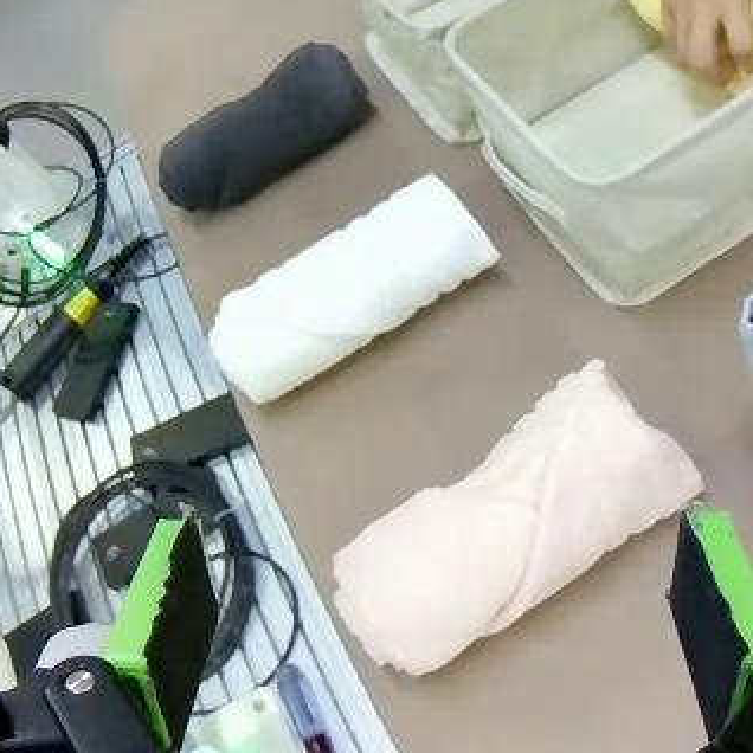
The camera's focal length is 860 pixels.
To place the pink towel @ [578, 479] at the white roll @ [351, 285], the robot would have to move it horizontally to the left in the image.
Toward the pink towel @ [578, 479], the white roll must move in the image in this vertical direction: down.
